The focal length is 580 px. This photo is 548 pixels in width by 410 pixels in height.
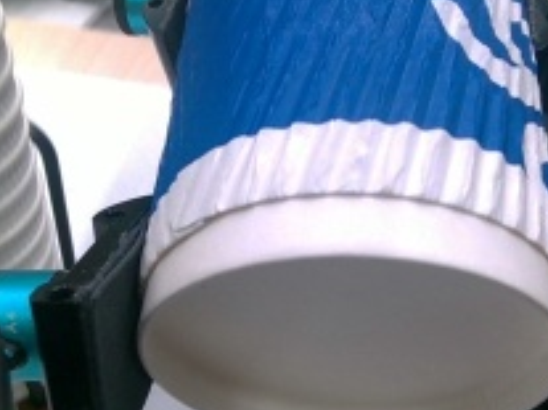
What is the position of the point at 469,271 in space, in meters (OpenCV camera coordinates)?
(0.023, 0.008, 0.066)

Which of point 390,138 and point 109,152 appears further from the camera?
point 109,152

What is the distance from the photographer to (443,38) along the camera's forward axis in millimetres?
83

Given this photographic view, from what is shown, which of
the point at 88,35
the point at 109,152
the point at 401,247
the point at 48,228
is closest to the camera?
the point at 401,247

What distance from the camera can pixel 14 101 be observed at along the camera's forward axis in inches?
8.21

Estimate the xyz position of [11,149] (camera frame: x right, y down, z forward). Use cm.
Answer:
(-9.3, -2.0, 21.0)

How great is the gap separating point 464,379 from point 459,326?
1.2cm

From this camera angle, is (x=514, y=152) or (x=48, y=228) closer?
(x=514, y=152)

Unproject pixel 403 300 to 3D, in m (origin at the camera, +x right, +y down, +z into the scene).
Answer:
(0.016, 0.012, 0.071)

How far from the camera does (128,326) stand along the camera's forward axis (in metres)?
0.083

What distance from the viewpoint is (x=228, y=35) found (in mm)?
90

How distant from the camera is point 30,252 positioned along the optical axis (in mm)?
238

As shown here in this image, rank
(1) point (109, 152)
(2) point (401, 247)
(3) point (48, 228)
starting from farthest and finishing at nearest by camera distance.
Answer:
(1) point (109, 152), (3) point (48, 228), (2) point (401, 247)

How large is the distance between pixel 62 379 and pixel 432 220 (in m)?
0.051

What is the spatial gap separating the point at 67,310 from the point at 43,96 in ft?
1.522

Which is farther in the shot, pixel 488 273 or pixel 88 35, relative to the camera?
pixel 88 35

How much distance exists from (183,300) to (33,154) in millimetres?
181

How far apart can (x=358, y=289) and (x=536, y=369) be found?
30mm

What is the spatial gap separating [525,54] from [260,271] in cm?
5.8

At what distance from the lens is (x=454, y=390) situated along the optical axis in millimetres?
83

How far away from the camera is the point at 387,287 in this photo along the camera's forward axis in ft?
0.226

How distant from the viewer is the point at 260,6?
0.089m

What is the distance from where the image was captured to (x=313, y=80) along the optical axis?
0.080 m
